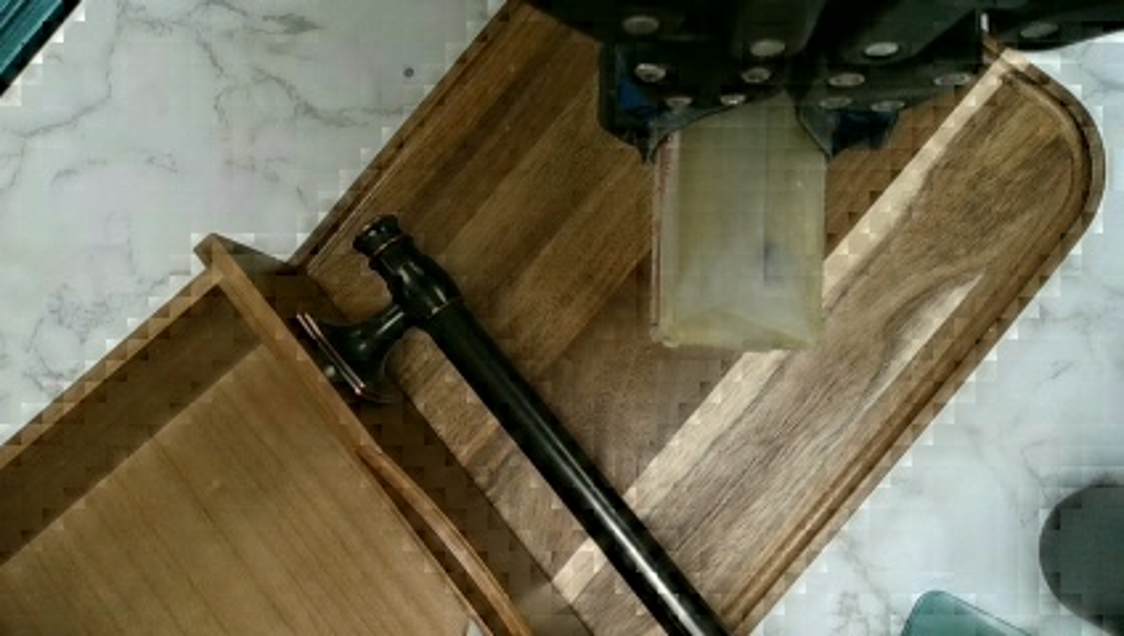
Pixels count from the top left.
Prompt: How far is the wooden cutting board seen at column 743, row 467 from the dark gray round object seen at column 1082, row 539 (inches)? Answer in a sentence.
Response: The real-world distance between the wooden cutting board seen at column 743, row 467 and the dark gray round object seen at column 1082, row 539 is approximately 6.3 in.

